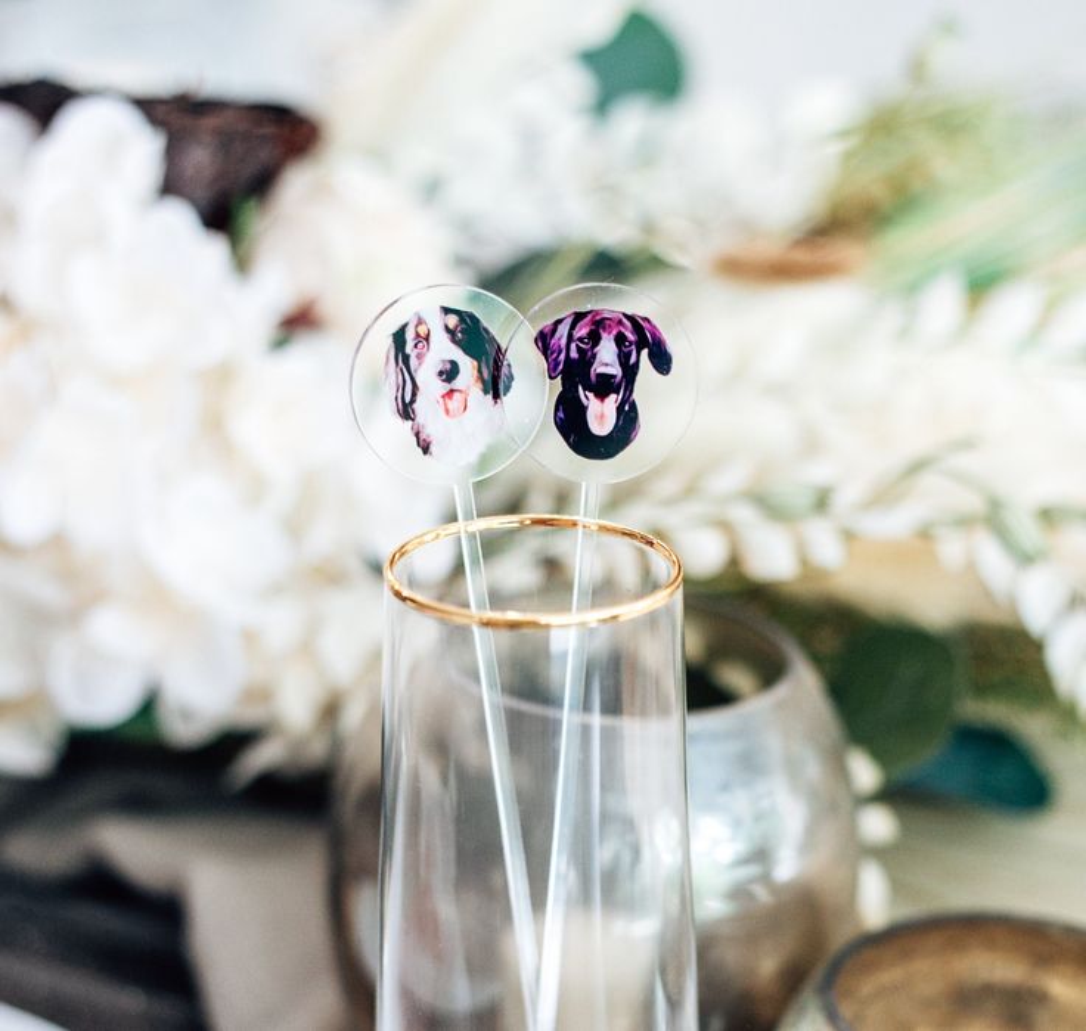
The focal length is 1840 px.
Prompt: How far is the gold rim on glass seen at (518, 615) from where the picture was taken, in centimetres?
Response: Approximately 32.4 centimetres.

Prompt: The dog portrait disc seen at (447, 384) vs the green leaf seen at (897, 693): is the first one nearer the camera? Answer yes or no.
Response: Yes.

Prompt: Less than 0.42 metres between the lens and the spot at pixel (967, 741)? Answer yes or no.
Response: No.

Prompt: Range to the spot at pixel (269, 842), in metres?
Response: The camera is 0.532 metres from the spot at pixel (269, 842).

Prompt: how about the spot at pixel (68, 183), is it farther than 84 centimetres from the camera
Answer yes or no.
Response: No.

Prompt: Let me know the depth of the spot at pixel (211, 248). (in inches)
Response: The depth is 19.1 inches.

